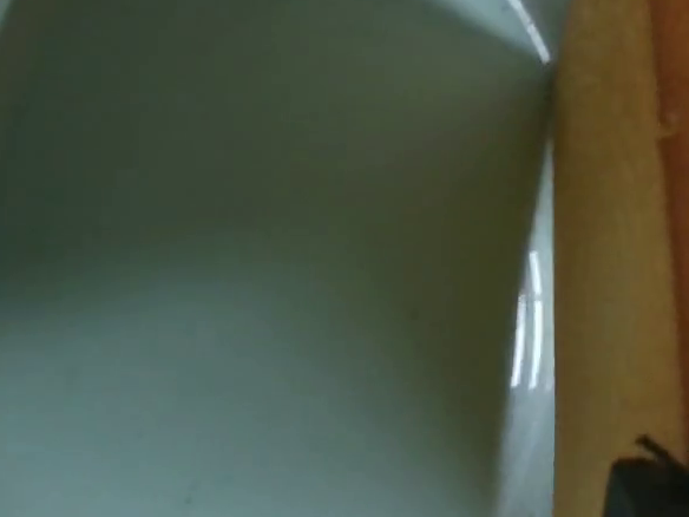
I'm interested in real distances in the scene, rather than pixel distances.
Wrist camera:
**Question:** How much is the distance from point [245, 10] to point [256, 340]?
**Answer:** 5.1 centimeters

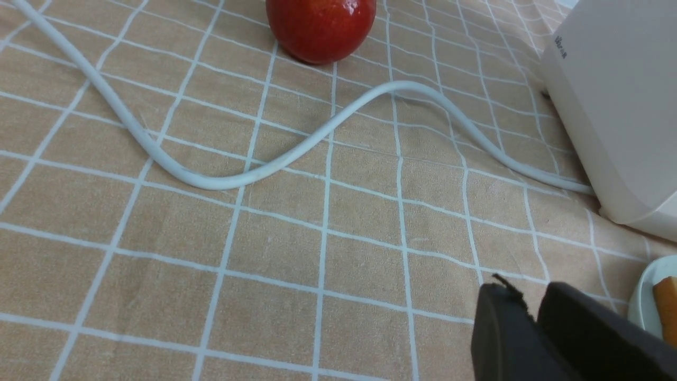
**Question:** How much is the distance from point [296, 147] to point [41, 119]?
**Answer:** 12.7 centimeters

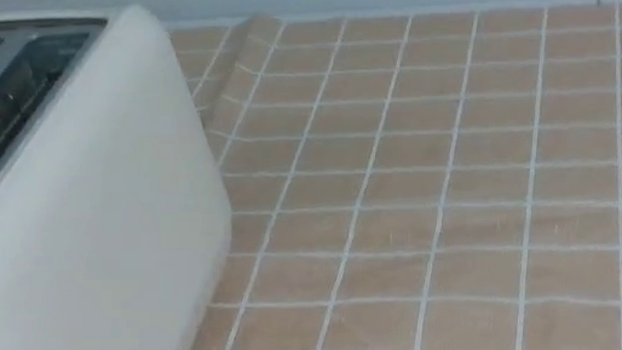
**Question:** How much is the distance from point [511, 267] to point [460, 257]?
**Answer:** 2.8 centimeters

